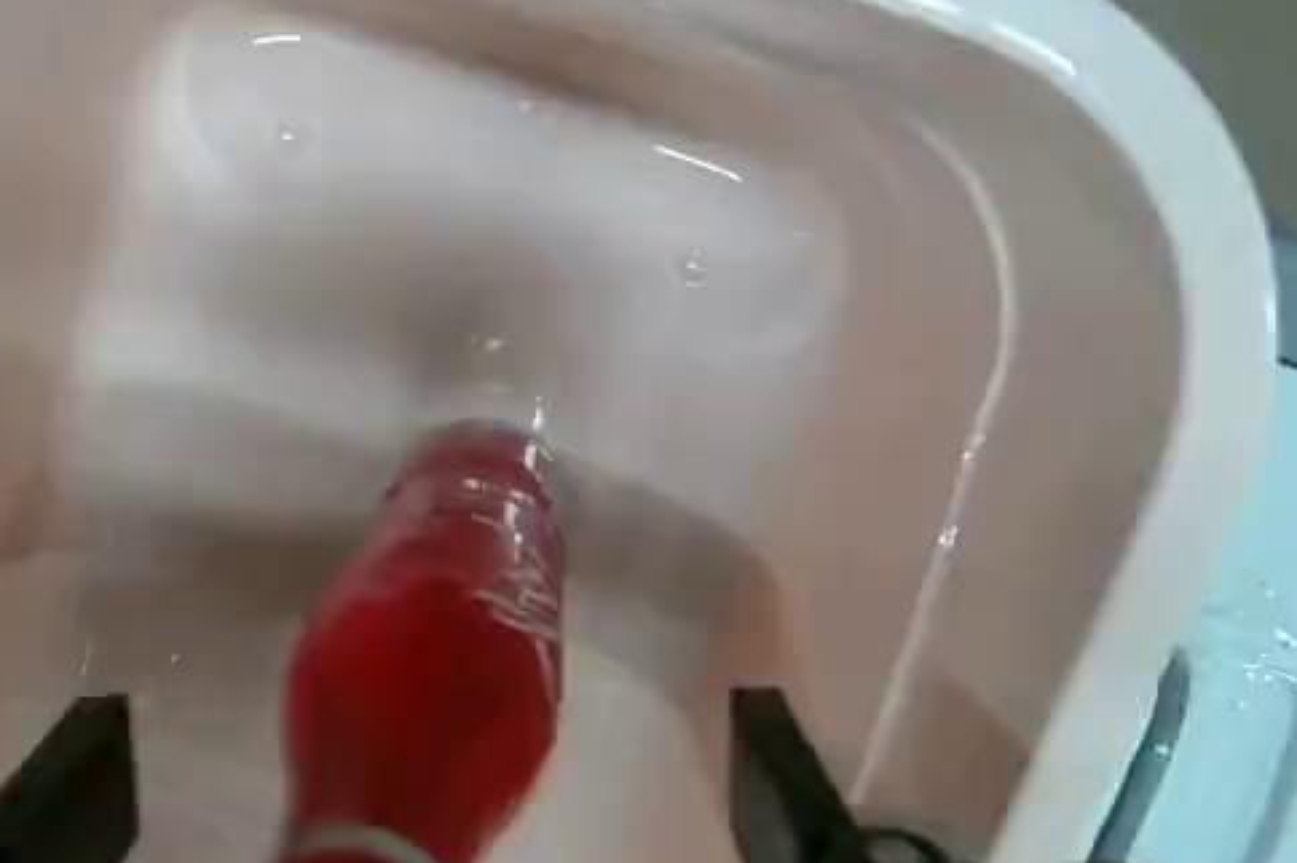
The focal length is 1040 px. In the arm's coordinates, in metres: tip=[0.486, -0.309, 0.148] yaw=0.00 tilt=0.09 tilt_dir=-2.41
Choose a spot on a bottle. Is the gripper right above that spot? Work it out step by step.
Bottle: at (440, 655)
Where the gripper would land: (453, 640)
Offset right in the picture ≈ -0.002 m
Offset up in the picture ≈ -0.001 m
Picture right, in the arm's axes = (cos(yaw), sin(yaw)) = (cos(0.00), sin(0.00)) = (1.000, 0.000)
Picture up, in the arm's axes = (-sin(yaw), cos(yaw)) = (0.000, 1.000)
Move = offset right × picture right + offset up × picture up = -0.002 × (1.000, 0.000) + (-0.001) × (0.000, 1.000) = (-0.002, -0.001) m
Goal = tip + move = (0.486, -0.309) + (-0.002, -0.001) = (0.484, -0.310) m
Distance to move = √((-0.002)² + (-0.001)²) = 0.002 m
Lined up (within 0.02 m)? 0.002 < 0.02, so yes
